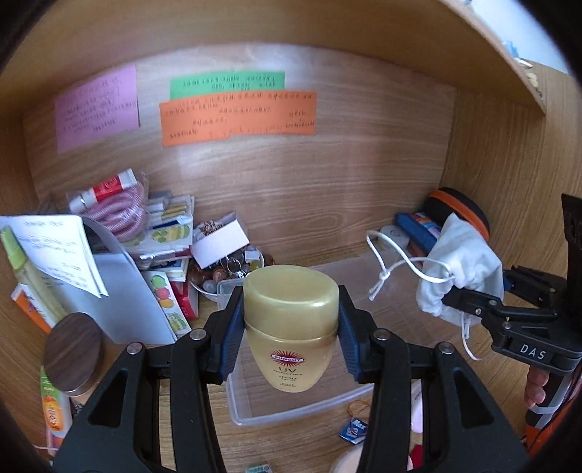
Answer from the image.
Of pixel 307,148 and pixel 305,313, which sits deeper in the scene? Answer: pixel 307,148
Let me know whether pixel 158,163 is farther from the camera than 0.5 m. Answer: no
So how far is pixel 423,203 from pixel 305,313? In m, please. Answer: 0.467 m
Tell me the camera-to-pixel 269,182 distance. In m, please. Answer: 0.315 m
